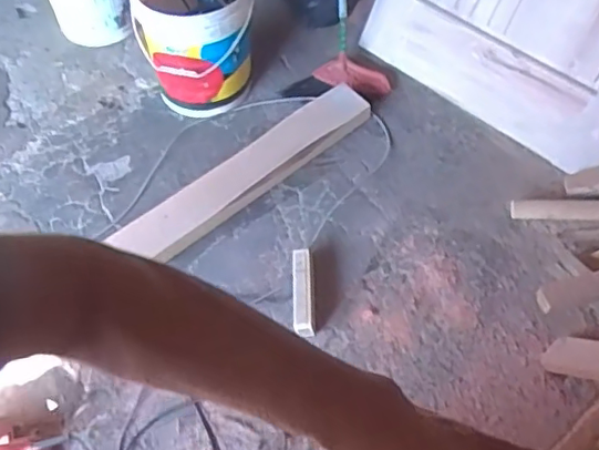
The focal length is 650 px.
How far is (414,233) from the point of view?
1.621 metres

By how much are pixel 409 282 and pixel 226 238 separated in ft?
1.475

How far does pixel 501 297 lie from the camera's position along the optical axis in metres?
1.530

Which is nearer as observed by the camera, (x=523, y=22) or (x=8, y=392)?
(x=8, y=392)

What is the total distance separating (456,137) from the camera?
1798 mm

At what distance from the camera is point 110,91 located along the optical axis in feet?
6.055

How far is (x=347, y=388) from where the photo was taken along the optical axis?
434mm

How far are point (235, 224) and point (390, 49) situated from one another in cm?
72.1

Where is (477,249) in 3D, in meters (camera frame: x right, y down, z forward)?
(0.431, 0.059, 1.603)

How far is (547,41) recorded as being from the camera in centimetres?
166.7

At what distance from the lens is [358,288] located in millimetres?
1534

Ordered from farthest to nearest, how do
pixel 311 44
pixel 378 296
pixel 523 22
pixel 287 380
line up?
pixel 311 44 > pixel 523 22 > pixel 378 296 > pixel 287 380

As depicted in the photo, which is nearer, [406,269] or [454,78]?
[406,269]

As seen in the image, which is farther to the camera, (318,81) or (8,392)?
(318,81)

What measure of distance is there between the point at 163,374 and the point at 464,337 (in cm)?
117.8

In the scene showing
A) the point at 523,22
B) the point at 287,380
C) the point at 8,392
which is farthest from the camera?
the point at 523,22

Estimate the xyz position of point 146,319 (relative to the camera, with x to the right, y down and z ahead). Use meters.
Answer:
(-0.092, 0.056, 0.390)

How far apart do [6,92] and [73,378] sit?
0.889 meters

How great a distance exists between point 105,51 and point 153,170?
47.8cm

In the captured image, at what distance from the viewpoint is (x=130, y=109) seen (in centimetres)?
182.9

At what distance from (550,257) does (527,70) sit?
0.499 meters

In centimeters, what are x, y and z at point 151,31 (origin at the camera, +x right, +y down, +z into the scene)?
(-37.6, -49.0, 160.7)

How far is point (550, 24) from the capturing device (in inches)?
65.05
